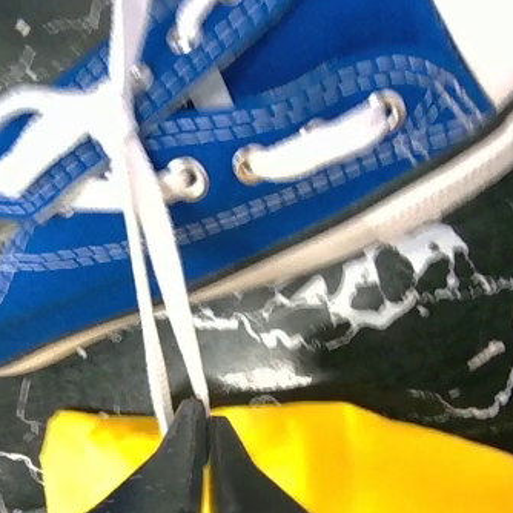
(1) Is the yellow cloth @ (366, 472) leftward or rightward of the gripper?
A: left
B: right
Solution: B
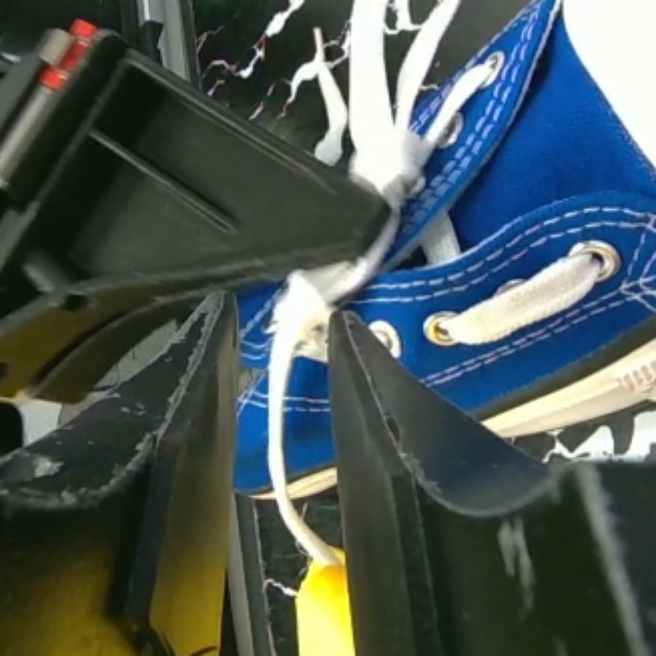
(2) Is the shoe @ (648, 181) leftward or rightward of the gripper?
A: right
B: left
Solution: A
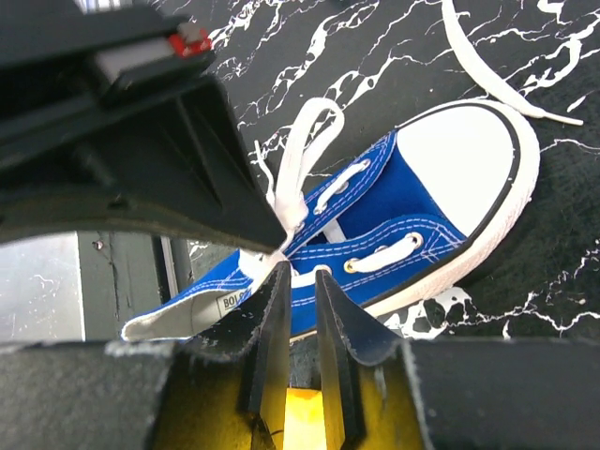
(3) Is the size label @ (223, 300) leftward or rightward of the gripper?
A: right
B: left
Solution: B
